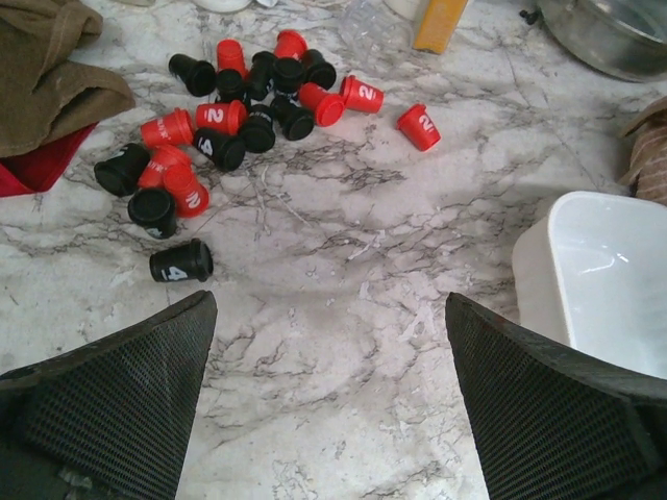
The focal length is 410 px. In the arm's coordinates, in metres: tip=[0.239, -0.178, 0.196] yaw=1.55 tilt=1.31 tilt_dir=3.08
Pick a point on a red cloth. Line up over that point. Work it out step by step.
Red cloth: at (31, 172)
Spot straight below the gripper: (285, 374)
Gap right in the picture ~ -0.229 m
Gap up in the picture ~ 0.164 m
Picture right, in the arm's axes = (cos(yaw), sin(yaw)) = (cos(1.55), sin(1.55)) = (0.021, 1.000)
Picture up, in the arm's axes = (-sin(yaw), cos(yaw)) = (-1.000, 0.021)
Move = gap right * picture right + gap up * picture up = -0.229 * (0.021, 1.000) + 0.164 * (-1.000, 0.021) = (-0.169, -0.226) m
Goal = tip + move = (0.239, -0.178) + (-0.169, -0.226) = (0.070, -0.404) m
Distance to move = sqrt((-0.169)**2 + (-0.226)**2) = 0.282 m
Lined up to begin with (within 0.02 m)? 0.282 >= 0.02, so no
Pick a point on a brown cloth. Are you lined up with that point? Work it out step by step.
Brown cloth: at (54, 96)
Spot straight below the gripper: (285, 374)
Gap right in the picture ~ -0.214 m
Gap up in the picture ~ 0.226 m
Picture right, in the arm's axes = (cos(yaw), sin(yaw)) = (cos(1.55), sin(1.55)) = (0.021, 1.000)
Picture up, in the arm's axes = (-sin(yaw), cos(yaw)) = (-1.000, 0.021)
Move = gap right * picture right + gap up * picture up = -0.214 * (0.021, 1.000) + 0.226 * (-1.000, 0.021) = (-0.230, -0.209) m
Goal = tip + move = (0.239, -0.178) + (-0.230, -0.209) = (0.009, -0.387) m
Distance to move = sqrt((-0.230)**2 + (-0.209)**2) = 0.311 m
Lined up (within 0.02 m)? 0.311 >= 0.02, so no
